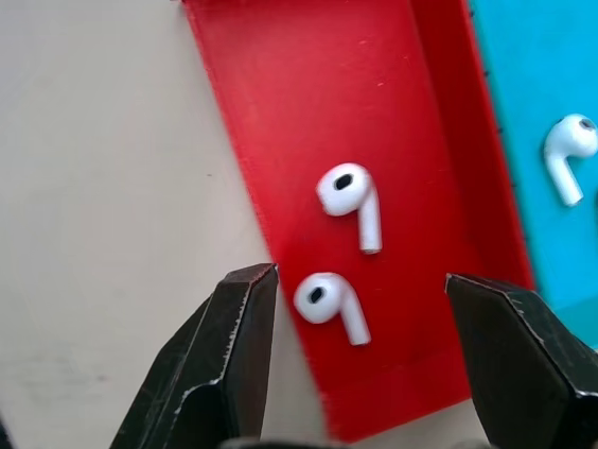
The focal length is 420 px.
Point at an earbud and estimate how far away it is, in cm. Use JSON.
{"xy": [574, 137], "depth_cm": 13.7}
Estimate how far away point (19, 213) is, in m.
0.125
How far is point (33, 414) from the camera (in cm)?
13.0
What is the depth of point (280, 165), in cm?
13.1
